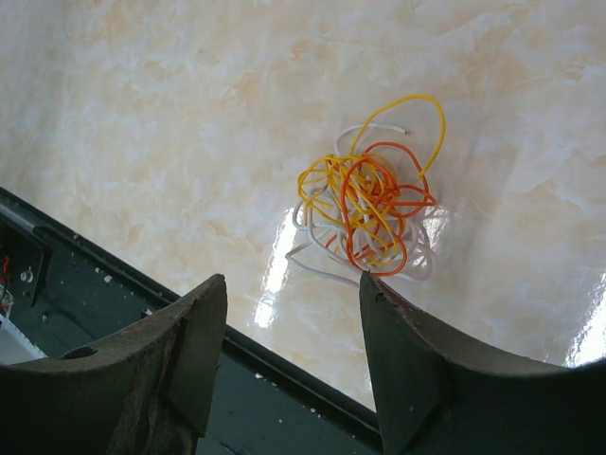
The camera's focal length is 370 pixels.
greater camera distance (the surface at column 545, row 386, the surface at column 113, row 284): surface at column 113, row 284
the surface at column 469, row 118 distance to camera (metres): 0.207
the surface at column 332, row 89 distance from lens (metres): 0.248
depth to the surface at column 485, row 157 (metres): 0.203
